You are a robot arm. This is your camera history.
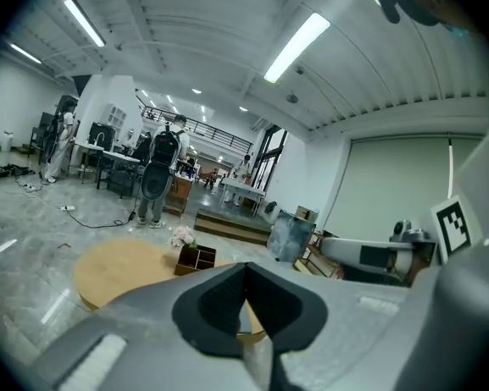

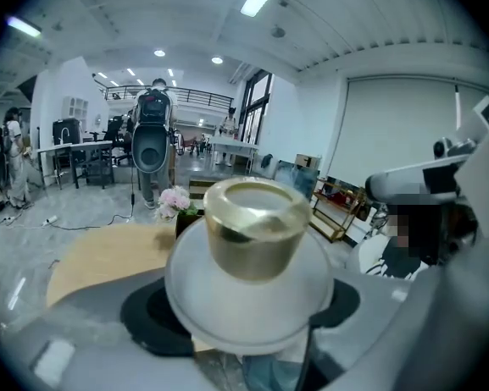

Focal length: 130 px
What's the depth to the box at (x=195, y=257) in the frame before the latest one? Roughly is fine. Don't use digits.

Sixty-three centimetres

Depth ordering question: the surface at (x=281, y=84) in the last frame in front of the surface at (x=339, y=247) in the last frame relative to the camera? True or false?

False

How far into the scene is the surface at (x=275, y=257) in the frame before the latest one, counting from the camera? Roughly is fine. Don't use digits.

One hundred ninety-eight centimetres

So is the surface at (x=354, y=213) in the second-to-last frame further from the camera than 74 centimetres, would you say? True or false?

True

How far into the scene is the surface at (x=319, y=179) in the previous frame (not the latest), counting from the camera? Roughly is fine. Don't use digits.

Two hundred twenty-one centimetres

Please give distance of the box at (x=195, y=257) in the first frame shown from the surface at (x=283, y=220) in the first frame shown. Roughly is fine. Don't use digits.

One hundred seventy-two centimetres

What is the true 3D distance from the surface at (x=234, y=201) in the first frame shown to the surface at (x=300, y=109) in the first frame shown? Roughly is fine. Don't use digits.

Two hundred ninety-six centimetres

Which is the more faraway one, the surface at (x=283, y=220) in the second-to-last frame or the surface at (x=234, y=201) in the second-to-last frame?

The surface at (x=234, y=201) in the second-to-last frame

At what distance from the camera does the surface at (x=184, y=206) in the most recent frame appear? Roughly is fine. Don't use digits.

Thirty-eight centimetres

